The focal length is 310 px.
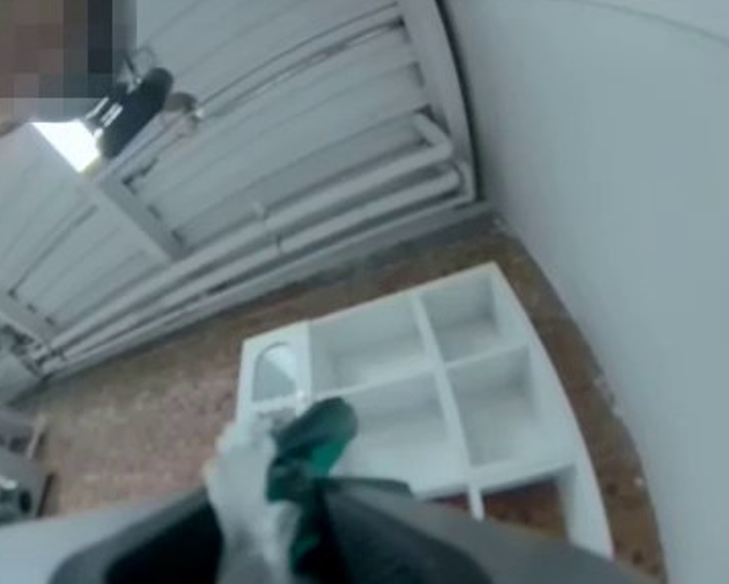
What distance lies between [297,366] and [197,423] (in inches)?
31.84

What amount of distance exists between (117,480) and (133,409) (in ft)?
1.603

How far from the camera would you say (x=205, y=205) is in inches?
67.75

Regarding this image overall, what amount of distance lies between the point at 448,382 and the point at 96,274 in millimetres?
2515

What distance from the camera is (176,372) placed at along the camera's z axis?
1626 mm

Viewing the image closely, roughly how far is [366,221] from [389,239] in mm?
199

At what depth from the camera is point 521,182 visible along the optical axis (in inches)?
51.89

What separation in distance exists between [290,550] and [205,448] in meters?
1.507

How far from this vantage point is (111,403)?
1.615 metres

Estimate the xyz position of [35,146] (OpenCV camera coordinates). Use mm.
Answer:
(-1811, -983, 1090)

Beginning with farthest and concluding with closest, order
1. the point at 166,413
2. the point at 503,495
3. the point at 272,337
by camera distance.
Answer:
the point at 166,413, the point at 272,337, the point at 503,495

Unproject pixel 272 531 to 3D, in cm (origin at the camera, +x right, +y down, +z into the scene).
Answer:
(-2.5, 7.8, 7.9)

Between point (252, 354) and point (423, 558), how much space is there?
1.165m

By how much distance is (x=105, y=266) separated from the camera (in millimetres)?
1791

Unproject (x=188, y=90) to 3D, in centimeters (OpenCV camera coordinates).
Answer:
(-79.6, -105.4, 126.5)

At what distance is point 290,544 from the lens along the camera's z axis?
0.079 meters

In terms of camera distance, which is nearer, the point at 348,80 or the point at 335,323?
the point at 335,323

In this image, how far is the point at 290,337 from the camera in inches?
43.93

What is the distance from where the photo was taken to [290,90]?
1.428 m

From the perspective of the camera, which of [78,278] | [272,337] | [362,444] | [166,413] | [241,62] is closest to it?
[362,444]

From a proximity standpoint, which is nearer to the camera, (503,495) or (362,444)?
(503,495)

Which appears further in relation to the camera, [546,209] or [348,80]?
[348,80]

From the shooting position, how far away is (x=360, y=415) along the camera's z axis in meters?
1.058
